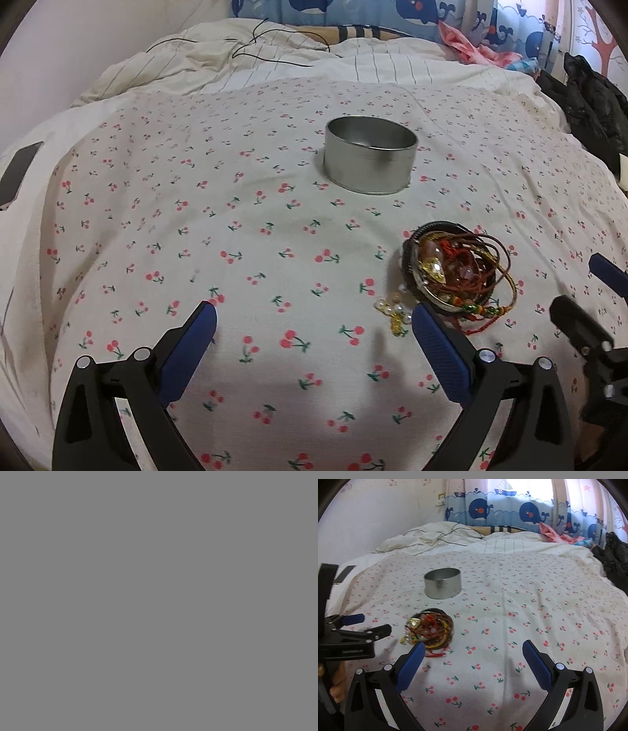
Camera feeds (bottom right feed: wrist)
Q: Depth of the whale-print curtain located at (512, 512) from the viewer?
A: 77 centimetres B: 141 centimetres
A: A
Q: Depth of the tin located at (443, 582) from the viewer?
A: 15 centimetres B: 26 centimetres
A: B
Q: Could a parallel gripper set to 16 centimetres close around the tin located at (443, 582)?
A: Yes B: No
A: A
